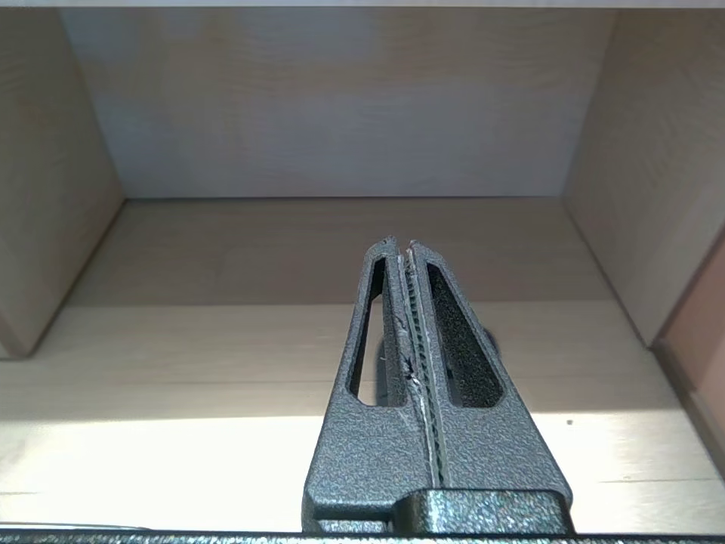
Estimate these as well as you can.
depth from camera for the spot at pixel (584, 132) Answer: 115.5 cm.
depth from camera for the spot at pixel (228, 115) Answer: 114.7 cm.
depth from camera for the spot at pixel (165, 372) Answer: 89.6 cm.
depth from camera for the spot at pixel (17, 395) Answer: 86.2 cm.
